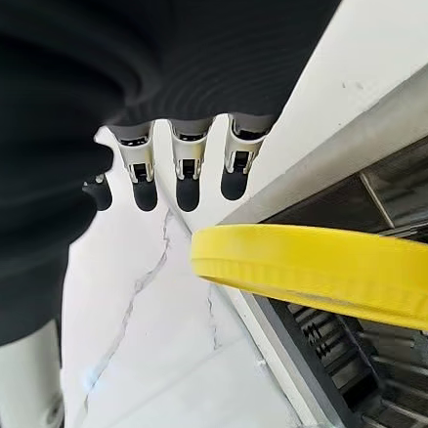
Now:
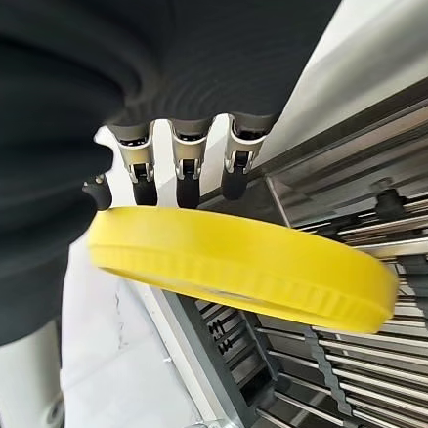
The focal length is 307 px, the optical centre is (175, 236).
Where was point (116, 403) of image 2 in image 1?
[214, 401]
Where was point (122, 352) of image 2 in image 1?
[217, 353]
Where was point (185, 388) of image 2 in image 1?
[282, 393]
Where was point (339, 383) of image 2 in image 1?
out of view
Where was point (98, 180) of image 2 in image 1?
on the gripper
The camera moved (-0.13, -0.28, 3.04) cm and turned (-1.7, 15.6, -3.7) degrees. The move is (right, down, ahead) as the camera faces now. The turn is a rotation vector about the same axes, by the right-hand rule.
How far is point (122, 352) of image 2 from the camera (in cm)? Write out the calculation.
Match in image 1: (217, 353)
Lens distortion: small
Corrected for the turn = (217, 353) rotated by (1.7, -15.6, 3.7) degrees = (126, 343)
Parallax in y = 343 − 352 = -9 px, too small to triangulate
Estimated depth ≈ 46.7 cm
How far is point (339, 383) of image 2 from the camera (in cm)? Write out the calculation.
Match in image 1: out of view, so can't triangulate
Estimated depth ≈ 31.5 cm
